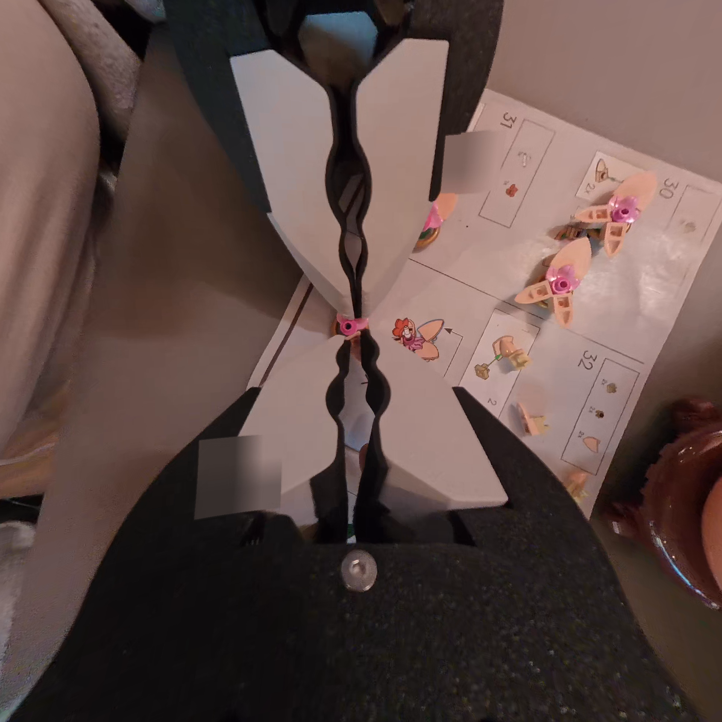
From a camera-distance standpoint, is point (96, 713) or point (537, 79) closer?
point (96, 713)

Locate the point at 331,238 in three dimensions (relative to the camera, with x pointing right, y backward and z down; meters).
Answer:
(-0.011, -0.113, -0.046)

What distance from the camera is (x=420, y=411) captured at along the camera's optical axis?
0.086m

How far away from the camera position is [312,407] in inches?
3.41

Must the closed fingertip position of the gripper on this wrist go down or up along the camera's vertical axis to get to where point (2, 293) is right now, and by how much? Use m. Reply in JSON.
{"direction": "up", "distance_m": 0.018}

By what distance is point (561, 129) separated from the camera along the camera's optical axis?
0.156 meters

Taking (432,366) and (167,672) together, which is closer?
(167,672)

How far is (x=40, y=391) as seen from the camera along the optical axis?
16.3 centimetres

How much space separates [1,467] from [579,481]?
31.8 centimetres

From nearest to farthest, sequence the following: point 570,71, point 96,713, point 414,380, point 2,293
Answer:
point 96,713 → point 414,380 → point 2,293 → point 570,71

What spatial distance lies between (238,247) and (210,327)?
46 millimetres

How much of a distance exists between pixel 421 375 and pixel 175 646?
8.2cm

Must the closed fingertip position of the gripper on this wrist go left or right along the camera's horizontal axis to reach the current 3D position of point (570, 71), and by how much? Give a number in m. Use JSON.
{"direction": "right", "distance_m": 0.110}

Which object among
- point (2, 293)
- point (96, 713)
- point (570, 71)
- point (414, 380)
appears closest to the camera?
point (96, 713)

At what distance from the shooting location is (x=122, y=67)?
0.164 meters

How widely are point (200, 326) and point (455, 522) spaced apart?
15.5 cm

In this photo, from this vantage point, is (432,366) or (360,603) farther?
(432,366)

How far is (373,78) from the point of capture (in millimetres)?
89

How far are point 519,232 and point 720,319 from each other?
0.104 m

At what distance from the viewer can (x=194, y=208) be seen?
0.166 metres

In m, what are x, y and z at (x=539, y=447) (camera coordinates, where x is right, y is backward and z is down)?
(0.088, -0.148, 0.042)

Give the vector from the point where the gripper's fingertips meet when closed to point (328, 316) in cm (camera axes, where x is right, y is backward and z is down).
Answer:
(-1.6, -1.5, -1.3)

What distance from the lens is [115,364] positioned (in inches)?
6.45

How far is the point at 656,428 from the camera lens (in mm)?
146

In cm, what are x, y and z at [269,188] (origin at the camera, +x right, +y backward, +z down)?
(-3.1, -10.4, -5.9)

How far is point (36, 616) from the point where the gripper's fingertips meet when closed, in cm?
22.1

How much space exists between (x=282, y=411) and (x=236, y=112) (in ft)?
0.299
